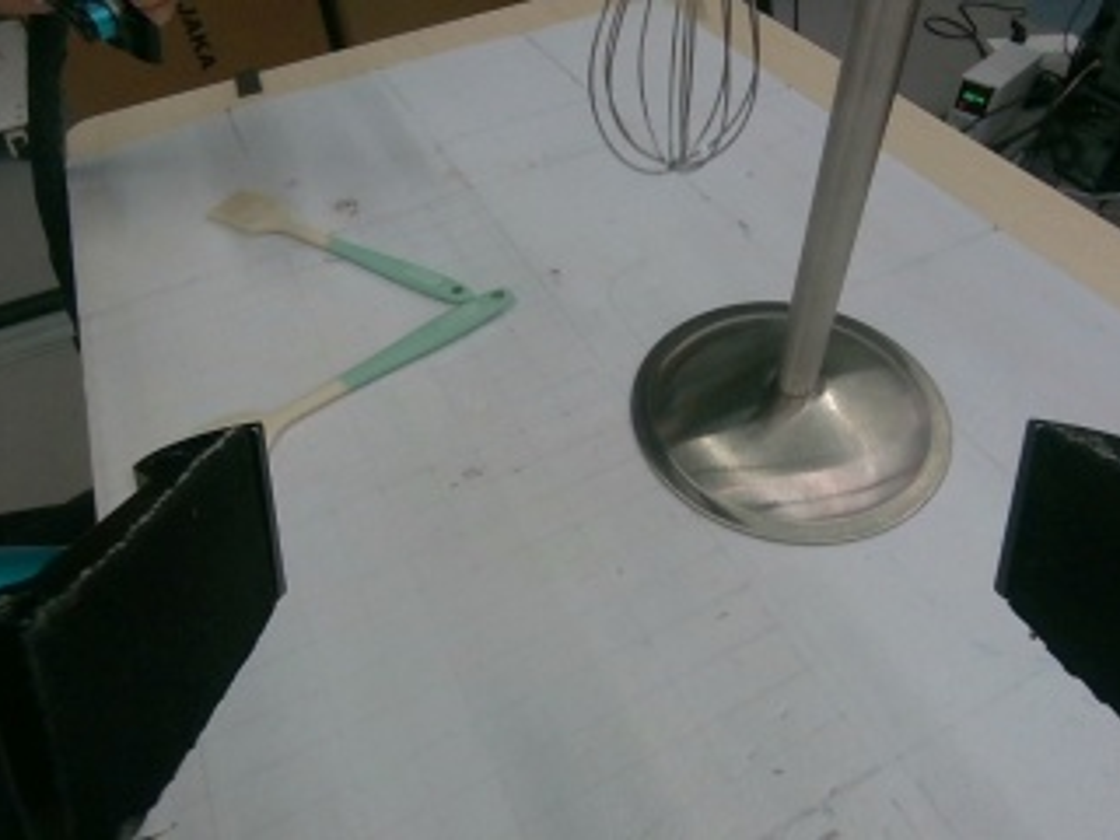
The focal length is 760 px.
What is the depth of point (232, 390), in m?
0.39
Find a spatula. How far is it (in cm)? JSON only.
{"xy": [250, 211], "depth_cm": 48.6}
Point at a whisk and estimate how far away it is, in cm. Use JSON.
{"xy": [673, 89], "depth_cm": 56.9}
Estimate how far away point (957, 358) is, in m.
0.38
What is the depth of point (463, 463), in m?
0.35
